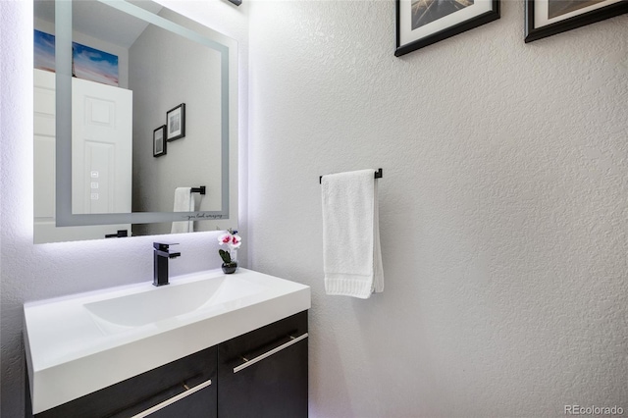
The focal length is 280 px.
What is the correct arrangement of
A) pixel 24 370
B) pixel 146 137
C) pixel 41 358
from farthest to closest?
pixel 146 137
pixel 24 370
pixel 41 358

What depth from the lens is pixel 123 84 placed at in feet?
3.89

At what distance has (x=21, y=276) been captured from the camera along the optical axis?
97 centimetres

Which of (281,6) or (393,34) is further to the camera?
(281,6)

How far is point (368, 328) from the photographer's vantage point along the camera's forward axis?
1.11 m

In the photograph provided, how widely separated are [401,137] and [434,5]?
0.42m

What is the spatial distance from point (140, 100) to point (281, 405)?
4.53 feet

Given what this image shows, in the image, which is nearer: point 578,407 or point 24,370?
point 578,407

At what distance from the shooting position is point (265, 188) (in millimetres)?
1514

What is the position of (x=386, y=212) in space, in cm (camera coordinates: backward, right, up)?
(-105, 27, -1)

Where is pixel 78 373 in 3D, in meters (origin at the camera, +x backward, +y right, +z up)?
(-0.64, -0.53, -0.37)

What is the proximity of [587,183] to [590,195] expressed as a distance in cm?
3

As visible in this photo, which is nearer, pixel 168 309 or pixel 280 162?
pixel 168 309

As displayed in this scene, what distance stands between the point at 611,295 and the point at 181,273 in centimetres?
151

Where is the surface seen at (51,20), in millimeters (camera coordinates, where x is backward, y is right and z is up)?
(-1011, -934, 672)

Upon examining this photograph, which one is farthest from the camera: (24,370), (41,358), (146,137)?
(146,137)

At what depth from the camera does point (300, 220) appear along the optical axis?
1337 millimetres

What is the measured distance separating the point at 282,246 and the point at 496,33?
115 centimetres

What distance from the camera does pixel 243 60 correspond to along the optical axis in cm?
160

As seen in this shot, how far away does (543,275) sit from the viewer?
0.76 metres

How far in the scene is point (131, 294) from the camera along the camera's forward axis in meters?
1.08

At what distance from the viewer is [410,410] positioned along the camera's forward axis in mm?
999

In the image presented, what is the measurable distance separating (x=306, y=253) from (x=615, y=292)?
993mm
